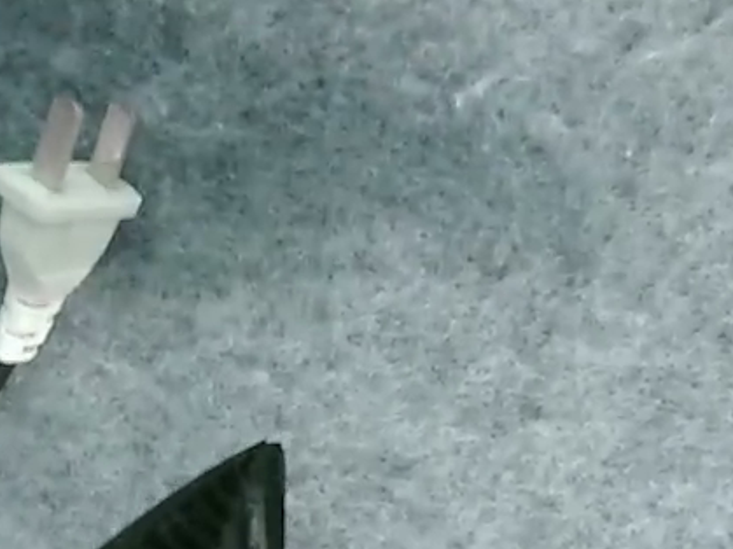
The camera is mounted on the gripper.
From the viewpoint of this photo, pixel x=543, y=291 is 16.2cm away.
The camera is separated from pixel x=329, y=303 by 16.1cm.
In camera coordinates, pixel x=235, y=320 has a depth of 16.2cm.
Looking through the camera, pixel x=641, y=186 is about 15.8cm away.
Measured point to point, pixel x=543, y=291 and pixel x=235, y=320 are 6.3cm apart.
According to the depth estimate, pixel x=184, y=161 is 15.6cm from the camera.
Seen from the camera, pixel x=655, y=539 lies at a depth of 17.1cm.
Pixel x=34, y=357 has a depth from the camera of 16.1cm.
